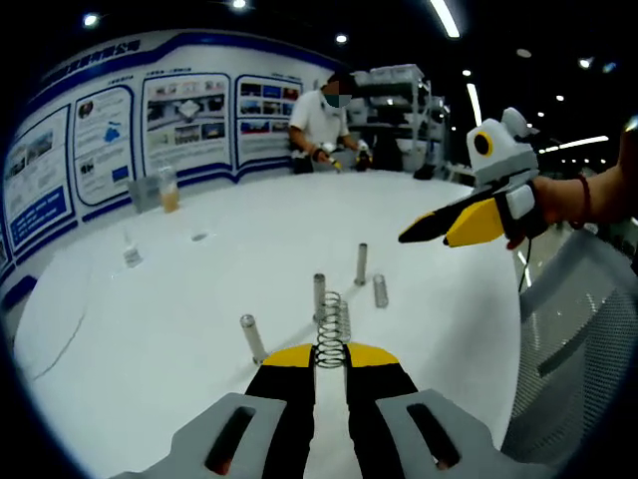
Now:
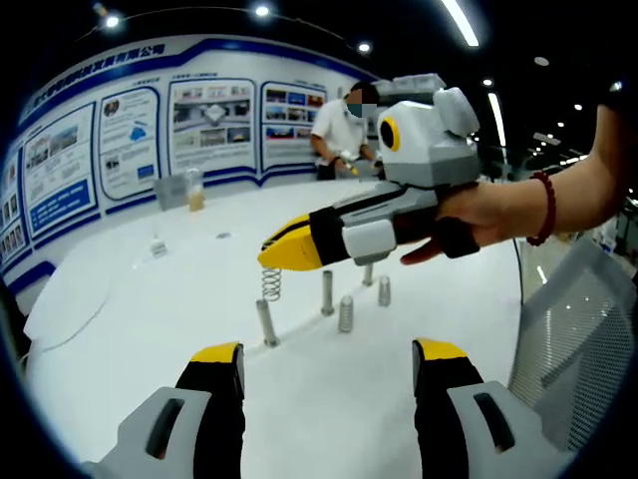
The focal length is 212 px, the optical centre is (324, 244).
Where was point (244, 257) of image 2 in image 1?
[223, 261]
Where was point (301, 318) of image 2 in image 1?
[293, 329]
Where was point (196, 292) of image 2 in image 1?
[175, 305]
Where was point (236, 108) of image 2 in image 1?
[211, 103]
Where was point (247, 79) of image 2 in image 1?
[222, 73]
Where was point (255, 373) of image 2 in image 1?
hidden
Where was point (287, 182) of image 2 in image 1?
[263, 176]
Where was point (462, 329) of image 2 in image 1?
[465, 327]
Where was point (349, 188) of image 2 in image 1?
[328, 180]
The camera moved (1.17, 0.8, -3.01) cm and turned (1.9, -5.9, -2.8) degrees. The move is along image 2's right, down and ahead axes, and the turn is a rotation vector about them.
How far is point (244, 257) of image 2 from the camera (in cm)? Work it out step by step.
In image 1: (223, 261)
Lens distortion: too large to triangulate
Estimated depth ≈ 38.7 cm
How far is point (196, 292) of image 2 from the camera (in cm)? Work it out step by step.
In image 1: (175, 305)
Lens distortion: too large to triangulate
Estimated depth ≈ 28.0 cm
